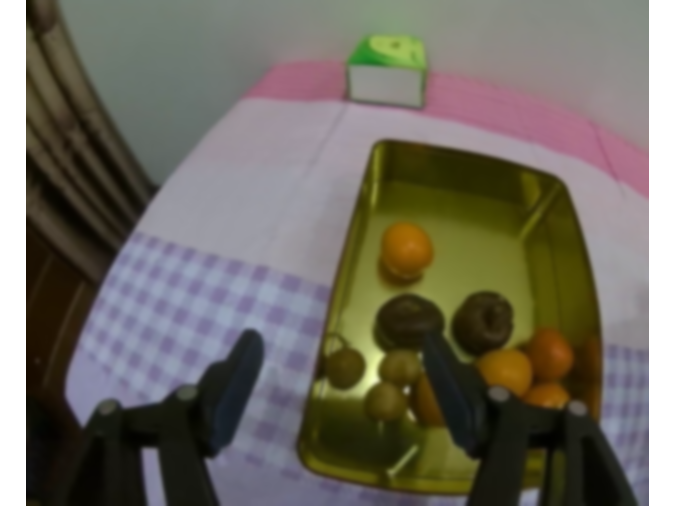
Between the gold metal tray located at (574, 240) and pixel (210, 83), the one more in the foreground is the gold metal tray located at (574, 240).
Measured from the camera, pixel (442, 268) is 210 mm away.
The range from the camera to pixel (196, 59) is 456 mm.
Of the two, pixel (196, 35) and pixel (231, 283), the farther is pixel (196, 35).
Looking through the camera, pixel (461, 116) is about 321 mm away.
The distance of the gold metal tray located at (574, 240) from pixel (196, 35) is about 659 mm.
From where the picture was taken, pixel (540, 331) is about 153 mm away.
